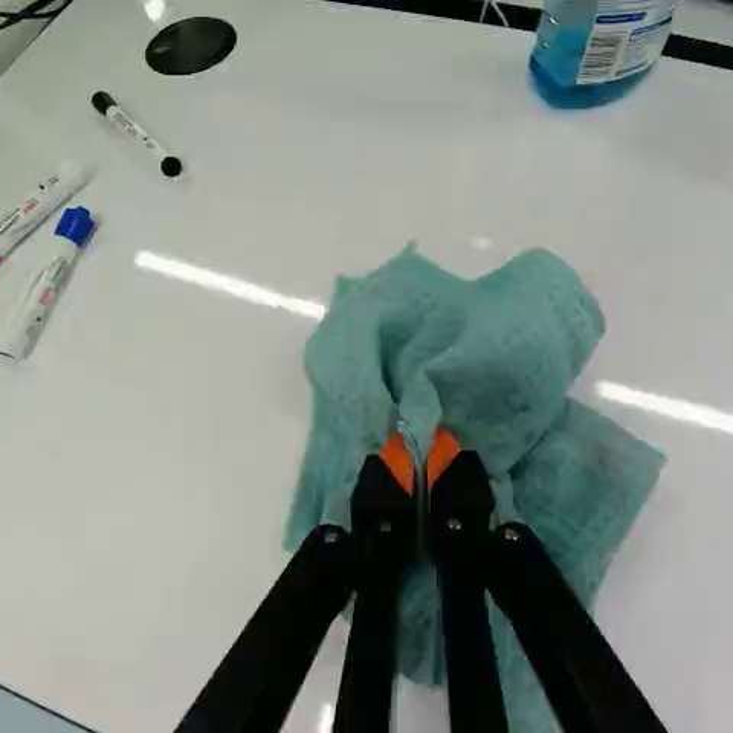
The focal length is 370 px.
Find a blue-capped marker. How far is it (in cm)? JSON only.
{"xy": [22, 332], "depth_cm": 24.4}
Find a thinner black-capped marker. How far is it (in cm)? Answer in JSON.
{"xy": [170, 167], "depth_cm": 28.9}
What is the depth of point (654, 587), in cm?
19.6
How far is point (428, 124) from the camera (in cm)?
30.9
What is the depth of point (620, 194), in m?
0.281
